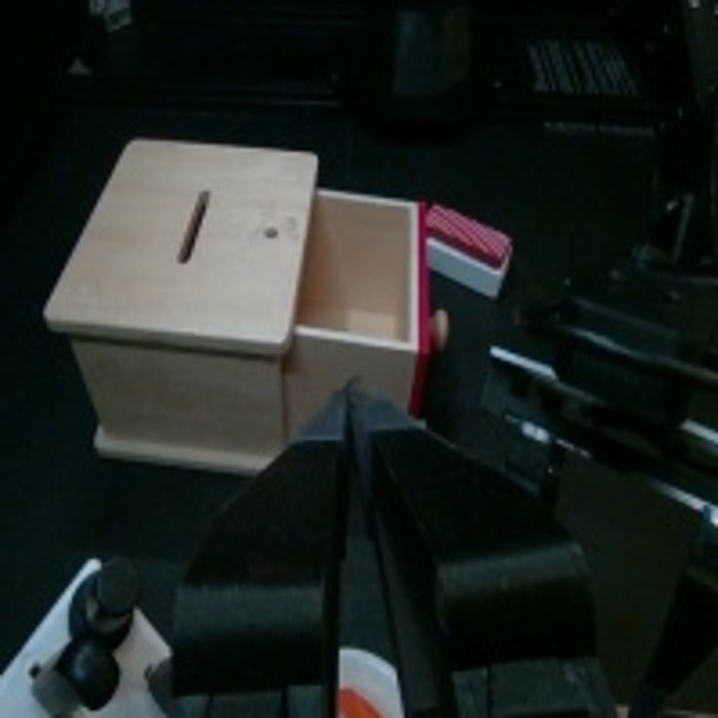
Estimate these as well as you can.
From the point at (229, 326), how far is the wooden box at (211, 301)? Report lengths in millimetres. Answer in a sentence. -> Measured in 3D, the distance from the point at (229, 326) to the wooden box at (211, 301) is 19 millimeters.
the wooden box at (211, 301) further than 560 millimeters from cam
Return a boolean. -> false
The point at (156, 160) is how far from the point at (492, 193)? Report lengths in millimetres. Reply in plain English. -> Straight-line distance, the point at (492, 193) to the point at (156, 160): 337 millimeters.
how far away is the point at (229, 326) from the camera in this shot
Report lengths in millimetres. Answer in a sentence. -> The z-distance from the camera to the point at (229, 326) is 330 millimeters.
How far is the point at (156, 160) from me, looking through this camera? Report lengths in millimetres. Answer in a sentence. -> From where the picture was taken, the point at (156, 160) is about 403 millimeters away.
